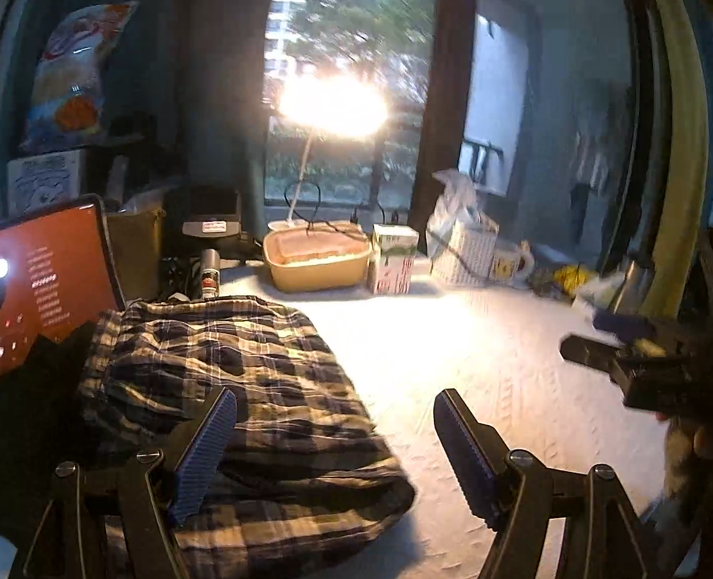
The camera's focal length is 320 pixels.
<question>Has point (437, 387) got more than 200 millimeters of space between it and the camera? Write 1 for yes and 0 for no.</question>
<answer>1</answer>
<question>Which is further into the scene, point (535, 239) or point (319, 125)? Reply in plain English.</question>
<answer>Point (535, 239) is further away.</answer>
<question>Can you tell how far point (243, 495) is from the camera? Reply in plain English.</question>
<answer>169 millimeters, roughly.</answer>
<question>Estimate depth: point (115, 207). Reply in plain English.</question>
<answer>Close to 303 millimeters.</answer>
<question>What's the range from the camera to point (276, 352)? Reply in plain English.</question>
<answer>Close to 256 millimeters.</answer>
